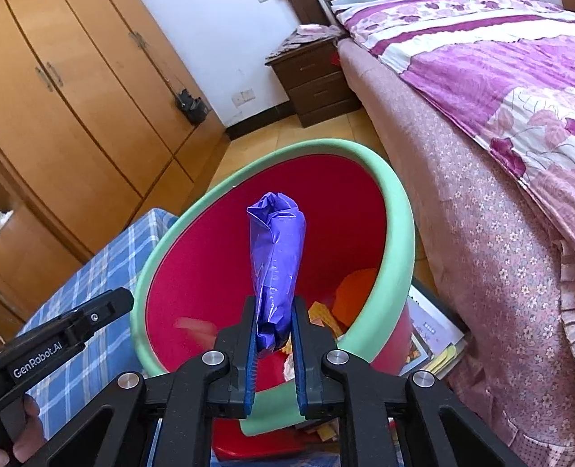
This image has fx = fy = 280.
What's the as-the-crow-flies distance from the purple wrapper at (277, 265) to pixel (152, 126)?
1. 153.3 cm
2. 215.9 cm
1
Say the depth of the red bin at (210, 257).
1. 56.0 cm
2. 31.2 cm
2
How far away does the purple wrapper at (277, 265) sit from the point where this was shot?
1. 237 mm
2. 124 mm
2
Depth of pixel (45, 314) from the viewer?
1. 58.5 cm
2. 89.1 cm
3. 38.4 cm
3
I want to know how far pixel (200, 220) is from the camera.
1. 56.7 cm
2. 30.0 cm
2
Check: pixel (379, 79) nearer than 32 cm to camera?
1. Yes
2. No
2
